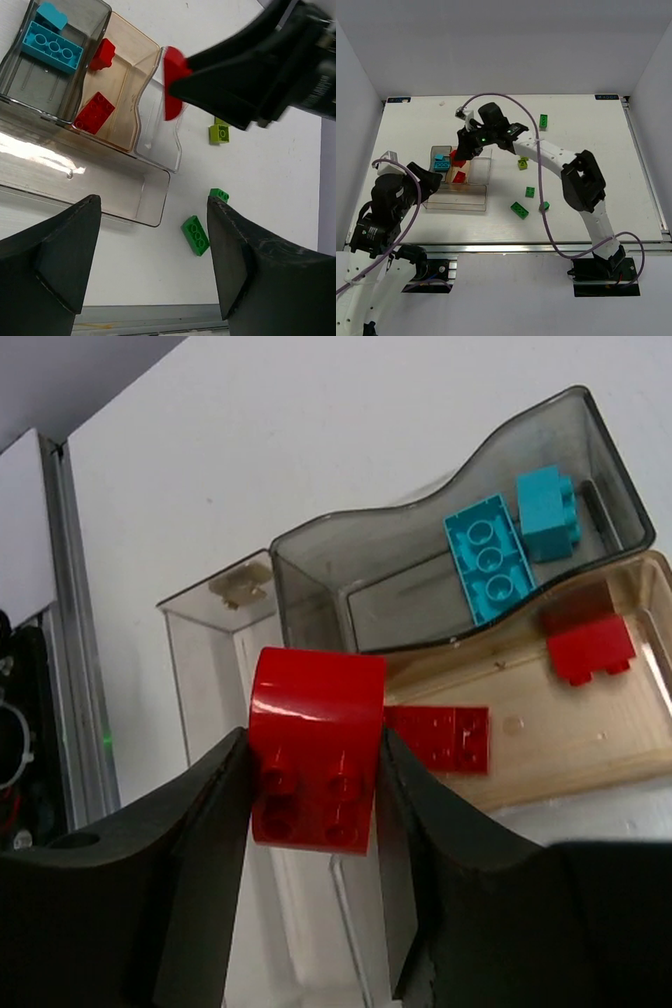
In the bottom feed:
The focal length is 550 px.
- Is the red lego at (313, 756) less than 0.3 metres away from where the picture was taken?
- yes
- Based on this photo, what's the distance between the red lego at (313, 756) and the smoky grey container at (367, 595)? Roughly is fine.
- approximately 0.21 metres
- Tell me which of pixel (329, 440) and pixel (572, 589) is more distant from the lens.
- pixel (329, 440)
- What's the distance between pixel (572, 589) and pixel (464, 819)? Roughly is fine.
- approximately 0.16 metres
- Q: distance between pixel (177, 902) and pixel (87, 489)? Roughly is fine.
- approximately 0.48 metres
